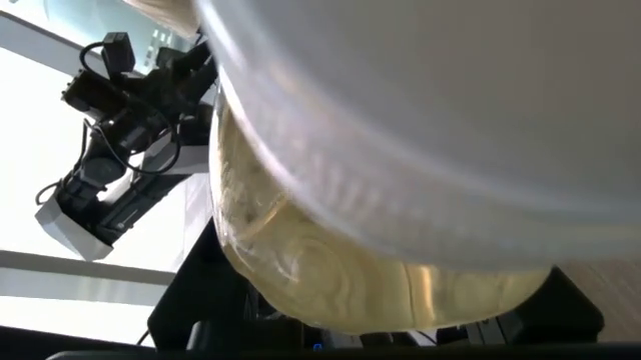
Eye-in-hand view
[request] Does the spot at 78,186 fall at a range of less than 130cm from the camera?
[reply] yes
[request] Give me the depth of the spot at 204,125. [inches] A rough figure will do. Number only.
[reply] 21
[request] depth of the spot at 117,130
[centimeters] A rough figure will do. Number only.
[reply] 49
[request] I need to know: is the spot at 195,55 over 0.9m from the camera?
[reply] no
